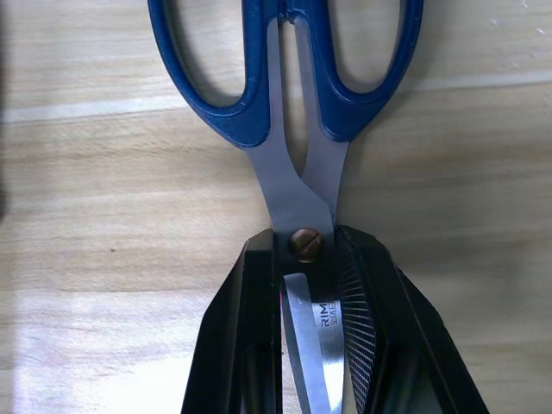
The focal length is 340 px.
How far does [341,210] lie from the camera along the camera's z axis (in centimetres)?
10.7

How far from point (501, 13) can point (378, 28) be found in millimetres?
41

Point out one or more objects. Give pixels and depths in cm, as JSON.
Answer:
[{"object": "scissors", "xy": [245, 130], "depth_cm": 10.1}]

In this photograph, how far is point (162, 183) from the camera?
112mm

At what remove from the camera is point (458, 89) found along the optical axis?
0.108 m

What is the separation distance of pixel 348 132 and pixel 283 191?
2.6 cm

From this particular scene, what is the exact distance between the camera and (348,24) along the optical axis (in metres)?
0.106

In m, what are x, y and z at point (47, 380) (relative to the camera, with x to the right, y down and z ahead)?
(-0.080, 0.060, 0.118)

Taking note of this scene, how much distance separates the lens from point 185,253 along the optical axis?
0.371ft

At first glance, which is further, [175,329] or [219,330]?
[175,329]

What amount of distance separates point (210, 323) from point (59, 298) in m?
0.080

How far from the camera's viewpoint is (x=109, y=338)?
11.6 centimetres

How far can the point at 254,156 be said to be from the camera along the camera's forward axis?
0.335 ft

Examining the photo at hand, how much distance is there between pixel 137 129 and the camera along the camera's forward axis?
11.2 centimetres

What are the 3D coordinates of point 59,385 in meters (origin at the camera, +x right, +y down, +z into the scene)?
(-0.076, 0.062, 0.118)

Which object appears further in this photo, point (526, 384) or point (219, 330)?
point (526, 384)

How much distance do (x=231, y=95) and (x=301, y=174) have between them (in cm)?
3.4
